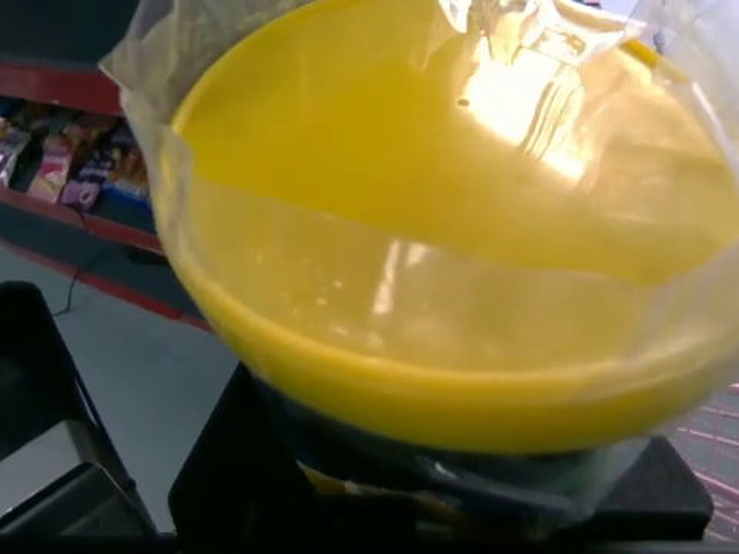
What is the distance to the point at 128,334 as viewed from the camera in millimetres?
1474

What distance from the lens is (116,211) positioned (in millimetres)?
1020

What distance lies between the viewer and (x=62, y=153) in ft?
3.646

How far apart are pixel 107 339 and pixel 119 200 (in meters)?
0.634

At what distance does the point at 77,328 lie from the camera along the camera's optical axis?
1.552m

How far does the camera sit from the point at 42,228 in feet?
5.483

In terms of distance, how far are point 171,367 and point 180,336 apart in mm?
88

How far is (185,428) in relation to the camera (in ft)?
4.220

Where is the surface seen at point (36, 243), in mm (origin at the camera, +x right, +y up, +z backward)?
(-1097, 109, -1651)

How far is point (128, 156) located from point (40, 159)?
0.861ft

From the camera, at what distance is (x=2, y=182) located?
1124 mm

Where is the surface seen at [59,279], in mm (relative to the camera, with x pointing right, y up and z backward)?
(-1016, -8, -1645)

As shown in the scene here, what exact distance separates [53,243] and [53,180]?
62.2 cm

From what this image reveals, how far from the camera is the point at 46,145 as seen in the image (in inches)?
44.65

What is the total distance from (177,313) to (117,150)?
472mm

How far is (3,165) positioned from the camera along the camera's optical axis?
3.765ft

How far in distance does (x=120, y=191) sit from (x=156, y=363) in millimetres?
573

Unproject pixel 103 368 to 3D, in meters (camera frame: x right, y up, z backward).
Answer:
(-0.766, -0.264, -1.450)
